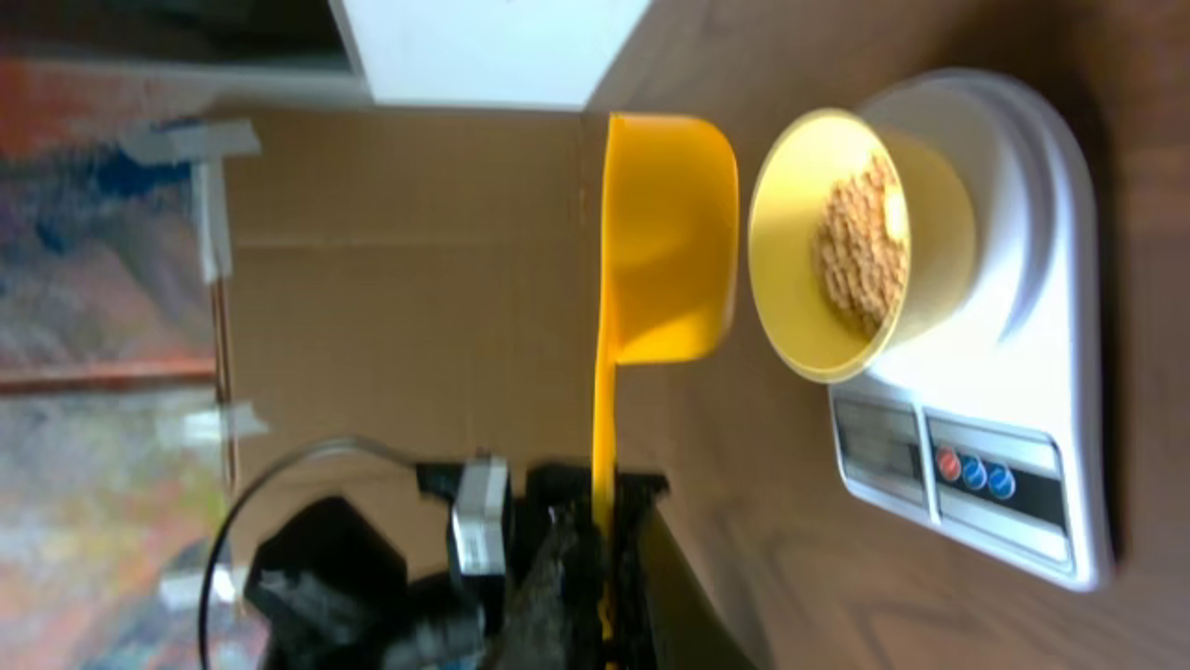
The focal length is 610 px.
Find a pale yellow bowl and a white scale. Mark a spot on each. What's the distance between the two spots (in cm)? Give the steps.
Pale yellow bowl: at (824, 149), depth ≈ 28.9 cm
White scale: at (969, 419), depth ≈ 27.2 cm
Offset in the image plane ≈ 14.0 cm
Depth offset = 28.9 − 27.2 = 1.7 cm
Total distance = √(offset in the image plane² + depth offset²) = √(14.0² + 1.7²) = 14.1 cm
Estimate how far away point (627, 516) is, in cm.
8.5
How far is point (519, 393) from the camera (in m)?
1.031
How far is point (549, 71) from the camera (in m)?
0.897
